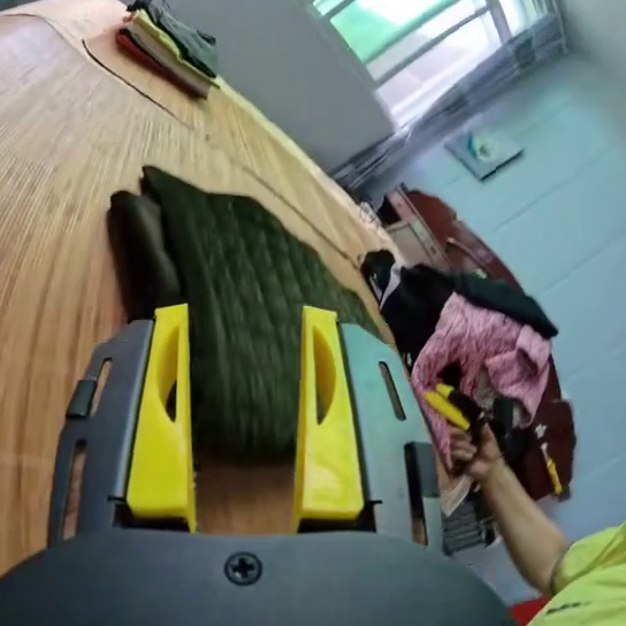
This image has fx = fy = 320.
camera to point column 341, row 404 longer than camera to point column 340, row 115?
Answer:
No
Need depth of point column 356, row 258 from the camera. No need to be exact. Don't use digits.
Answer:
One thousand seventy-one millimetres
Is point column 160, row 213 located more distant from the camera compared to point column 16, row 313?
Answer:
Yes
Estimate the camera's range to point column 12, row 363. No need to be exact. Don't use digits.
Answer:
One hundred twenty-seven millimetres
